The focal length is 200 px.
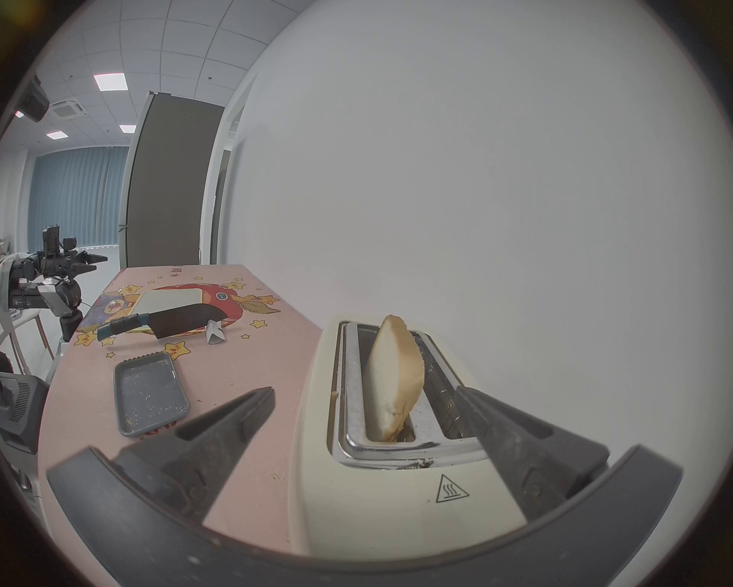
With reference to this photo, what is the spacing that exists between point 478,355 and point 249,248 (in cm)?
96.5

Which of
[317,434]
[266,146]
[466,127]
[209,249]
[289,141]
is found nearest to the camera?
[317,434]

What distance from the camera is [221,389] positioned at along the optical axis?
240mm

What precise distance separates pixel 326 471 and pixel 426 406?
2.77 inches

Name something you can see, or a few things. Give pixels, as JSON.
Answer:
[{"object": "cream toaster", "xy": [373, 488]}, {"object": "grey plate", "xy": [146, 391]}]

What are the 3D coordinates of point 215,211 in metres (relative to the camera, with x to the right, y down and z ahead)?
(-2.049, -1.082, 2.173)

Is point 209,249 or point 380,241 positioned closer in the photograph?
point 380,241

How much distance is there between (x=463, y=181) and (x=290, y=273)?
0.51 meters

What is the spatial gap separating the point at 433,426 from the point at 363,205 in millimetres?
383

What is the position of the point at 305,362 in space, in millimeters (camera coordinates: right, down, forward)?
(-116, 137, 360)

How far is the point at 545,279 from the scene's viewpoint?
195mm

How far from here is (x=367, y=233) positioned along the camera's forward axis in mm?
379

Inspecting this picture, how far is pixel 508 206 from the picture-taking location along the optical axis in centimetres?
21.9

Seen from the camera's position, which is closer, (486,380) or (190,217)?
(486,380)

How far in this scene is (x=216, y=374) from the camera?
26.3 centimetres

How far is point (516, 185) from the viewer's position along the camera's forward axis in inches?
8.19

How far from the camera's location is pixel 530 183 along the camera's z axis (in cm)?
19.5

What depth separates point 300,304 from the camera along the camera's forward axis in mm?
551
